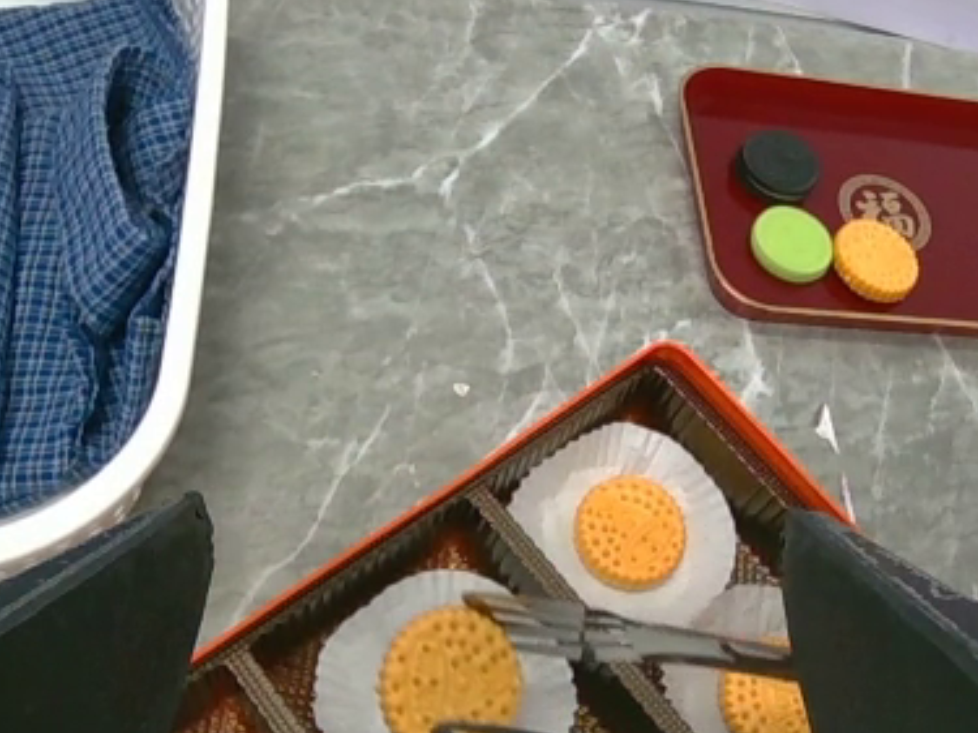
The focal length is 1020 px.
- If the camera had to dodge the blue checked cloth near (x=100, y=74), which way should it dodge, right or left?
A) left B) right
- B)
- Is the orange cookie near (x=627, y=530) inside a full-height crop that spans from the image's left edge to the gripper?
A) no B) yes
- A)
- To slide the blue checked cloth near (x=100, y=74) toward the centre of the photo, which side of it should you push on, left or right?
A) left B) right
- A)
